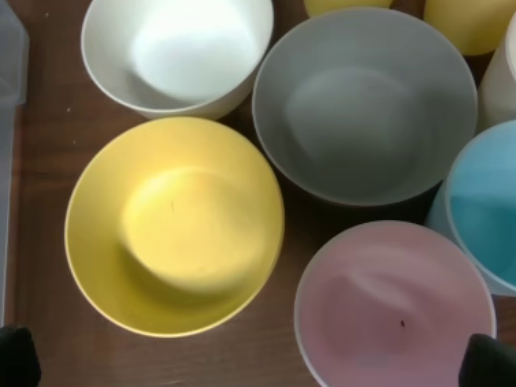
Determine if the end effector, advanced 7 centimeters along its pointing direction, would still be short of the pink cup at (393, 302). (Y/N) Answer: Y.
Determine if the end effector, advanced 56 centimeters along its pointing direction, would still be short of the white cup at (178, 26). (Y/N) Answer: N.
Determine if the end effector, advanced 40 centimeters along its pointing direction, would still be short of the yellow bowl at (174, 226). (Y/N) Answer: N.
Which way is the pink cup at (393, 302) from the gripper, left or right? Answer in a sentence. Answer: Relative to the end effector, the pink cup at (393, 302) falls on the right.
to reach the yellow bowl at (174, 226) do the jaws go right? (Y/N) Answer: N.
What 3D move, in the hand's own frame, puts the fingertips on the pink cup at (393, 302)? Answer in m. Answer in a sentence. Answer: In the tool frame, the offset from the fingertips to the pink cup at (393, 302) is 0.084 meters right, 0.082 meters down and 0.132 meters forward.
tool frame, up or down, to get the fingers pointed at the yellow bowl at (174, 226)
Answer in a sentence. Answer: In the end effector's frame, pointing straight at the yellow bowl at (174, 226) requires the gripper to move down.
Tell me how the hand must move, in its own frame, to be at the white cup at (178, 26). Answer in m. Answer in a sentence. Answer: In the end effector's own frame, reaching the white cup at (178, 26) takes a move of 0.047 meters left, 0.055 meters up and 0.269 meters forward.
